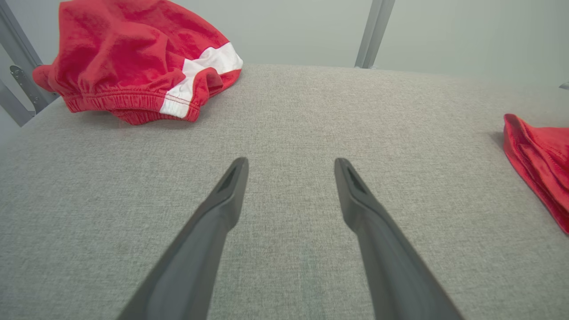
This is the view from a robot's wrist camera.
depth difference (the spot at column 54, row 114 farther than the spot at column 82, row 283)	10.5 cm.
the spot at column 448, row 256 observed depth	14.6 cm.
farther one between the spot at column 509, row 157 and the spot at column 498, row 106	The spot at column 498, row 106.
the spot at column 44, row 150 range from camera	19.0 cm.
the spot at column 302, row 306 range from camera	12.3 cm.
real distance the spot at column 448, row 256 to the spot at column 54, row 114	39.1 cm.
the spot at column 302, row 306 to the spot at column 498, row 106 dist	37.9 cm.
